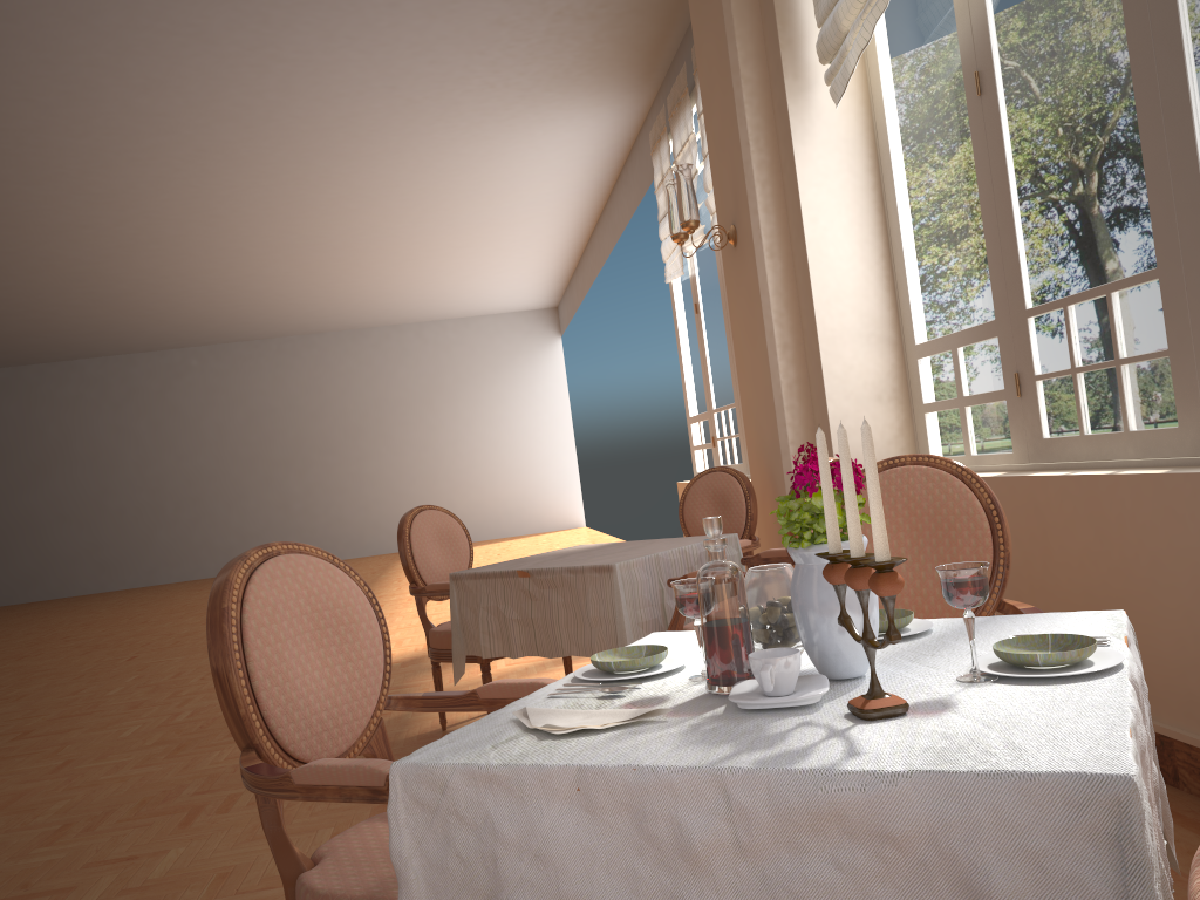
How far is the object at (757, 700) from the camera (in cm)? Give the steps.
Opposite edges: (729, 697), (829, 687)
True span ~ 12.1 cm
Span in pixels = sqrt((829 - 729)**2 + (697 - 687)**2) = 100 px
Focal length ~ 1040 px
Depth = focal length * true span / span in pixels = 1040 * 12.1 / 100 = 125.8 cm
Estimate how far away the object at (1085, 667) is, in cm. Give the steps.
Opposite edges: (978, 665), (1123, 660)
True span ~ 17.5 cm
Span in pixels = sqrt((1123 - 978)**2 + (665 - 660)**2) = 145 px
Depth = focal length * true span / span in pixels = 1040 * 17.5 / 145 = 125.5 cm
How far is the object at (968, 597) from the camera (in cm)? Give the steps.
Opposite edges: (961, 561), (966, 683)
True span ~ 14.3 cm
Span in pixels = sqrt((966 - 961)**2 + (683 - 561)**2) = 122 px
Depth = focal length * true span / span in pixels = 1040 * 14.3 / 122 = 121.9 cm
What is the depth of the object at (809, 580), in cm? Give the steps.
Opposite edges: (816, 448), (815, 667)
True span ~ 28.0 cm
Span in pixels = sqrt((816 - 815)**2 + (667 - 448)**2) = 219 px
Depth = focal length * true span / span in pixels = 1040 * 28.0 / 219 = 133.0 cm
